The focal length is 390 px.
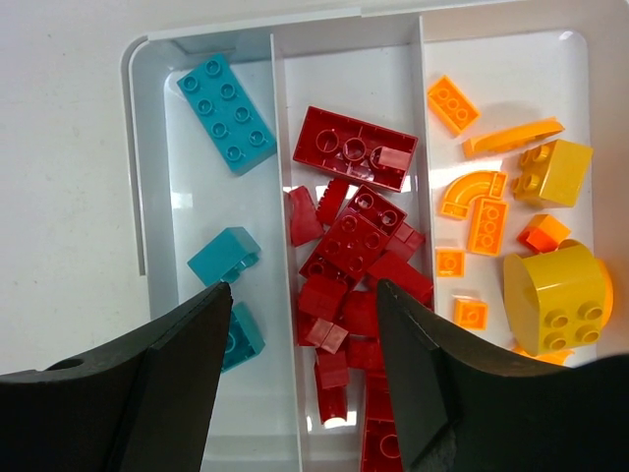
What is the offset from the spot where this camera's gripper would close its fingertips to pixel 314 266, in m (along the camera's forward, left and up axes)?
(0.076, -0.004, 0.003)

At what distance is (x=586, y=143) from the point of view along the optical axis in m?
0.226

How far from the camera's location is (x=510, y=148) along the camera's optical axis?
223mm

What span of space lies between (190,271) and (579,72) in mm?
266

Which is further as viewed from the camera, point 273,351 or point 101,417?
point 273,351

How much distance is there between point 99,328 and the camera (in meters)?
0.270

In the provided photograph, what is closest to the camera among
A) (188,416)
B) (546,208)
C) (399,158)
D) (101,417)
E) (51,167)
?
(101,417)

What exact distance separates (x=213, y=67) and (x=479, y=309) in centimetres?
21.1

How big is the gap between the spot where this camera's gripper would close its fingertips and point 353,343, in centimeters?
8.8

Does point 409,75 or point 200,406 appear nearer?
point 200,406

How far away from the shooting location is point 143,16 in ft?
0.826

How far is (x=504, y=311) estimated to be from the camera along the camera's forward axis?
0.235 meters

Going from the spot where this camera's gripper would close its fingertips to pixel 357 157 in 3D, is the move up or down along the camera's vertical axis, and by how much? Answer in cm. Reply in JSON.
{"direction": "up", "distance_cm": 6.6}

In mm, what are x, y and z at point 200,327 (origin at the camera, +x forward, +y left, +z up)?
(110, 33, -25)

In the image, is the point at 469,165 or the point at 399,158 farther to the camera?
the point at 469,165

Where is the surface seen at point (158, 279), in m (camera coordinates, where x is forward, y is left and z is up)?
(0.230, 0.094, -0.024)

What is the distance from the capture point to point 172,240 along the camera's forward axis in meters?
0.250

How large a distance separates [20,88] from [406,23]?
0.849 feet

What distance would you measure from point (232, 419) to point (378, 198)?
17.3 centimetres

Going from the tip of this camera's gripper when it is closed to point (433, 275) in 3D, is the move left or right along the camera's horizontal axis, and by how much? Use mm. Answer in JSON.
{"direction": "right", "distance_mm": 68}

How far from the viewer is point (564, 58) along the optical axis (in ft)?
0.738

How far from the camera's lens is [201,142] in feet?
0.813

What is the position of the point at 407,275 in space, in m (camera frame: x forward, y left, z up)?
(0.209, -0.049, -0.020)

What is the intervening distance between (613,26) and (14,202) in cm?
38.9

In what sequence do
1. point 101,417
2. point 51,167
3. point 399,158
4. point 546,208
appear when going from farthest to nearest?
point 51,167 > point 546,208 > point 399,158 > point 101,417

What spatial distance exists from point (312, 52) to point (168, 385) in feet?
0.694

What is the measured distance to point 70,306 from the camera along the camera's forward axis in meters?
0.271
